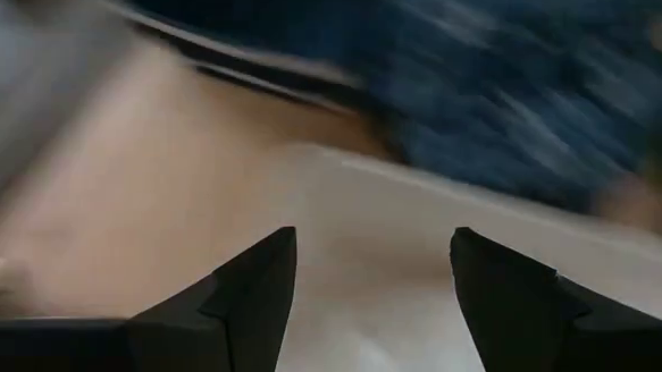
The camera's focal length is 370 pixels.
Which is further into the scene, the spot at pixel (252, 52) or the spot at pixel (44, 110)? The spot at pixel (44, 110).
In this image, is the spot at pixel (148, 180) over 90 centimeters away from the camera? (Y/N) N.
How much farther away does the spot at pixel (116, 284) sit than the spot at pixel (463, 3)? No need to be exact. About 9 centimeters.
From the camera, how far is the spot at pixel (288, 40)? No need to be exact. About 35 centimeters.
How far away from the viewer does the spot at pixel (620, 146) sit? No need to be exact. About 32 centimeters.
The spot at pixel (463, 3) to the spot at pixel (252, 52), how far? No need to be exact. About 20 centimeters.
